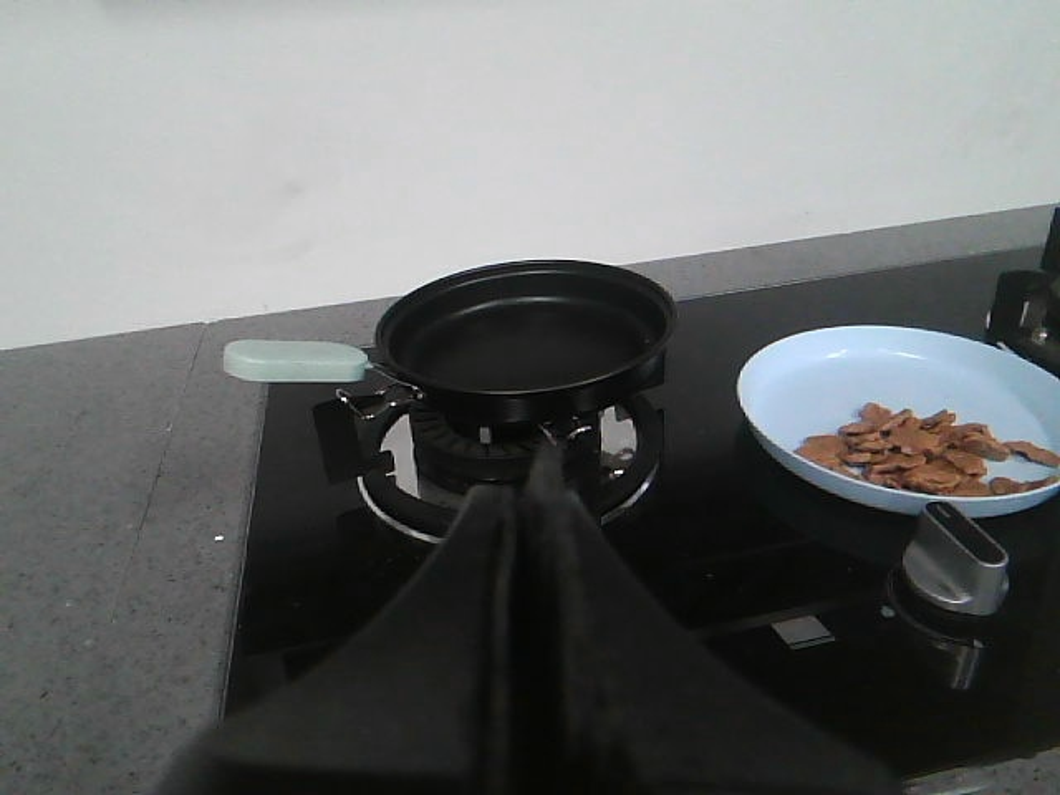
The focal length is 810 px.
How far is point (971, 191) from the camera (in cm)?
79.5
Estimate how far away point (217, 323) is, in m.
0.68
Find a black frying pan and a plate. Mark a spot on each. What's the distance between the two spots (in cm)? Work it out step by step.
Black frying pan: at (535, 340), depth ~ 48.6 cm
Plate: at (807, 381), depth ~ 52.0 cm
Gap in the image plane ~ 17.6 cm
Depth gap = 52.0 - 48.6 = 3.4 cm
Distance = sqrt(gap in the image plane**2 + depth gap**2) = sqrt(17.6**2 + 3.4**2) = 17.9 cm
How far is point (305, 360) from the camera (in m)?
0.37
